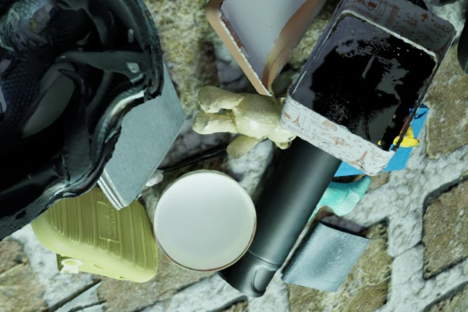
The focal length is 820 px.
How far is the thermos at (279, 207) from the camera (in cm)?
99.1
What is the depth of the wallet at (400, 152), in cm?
105.9
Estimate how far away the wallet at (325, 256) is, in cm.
113.1
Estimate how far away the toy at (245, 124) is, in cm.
89.9
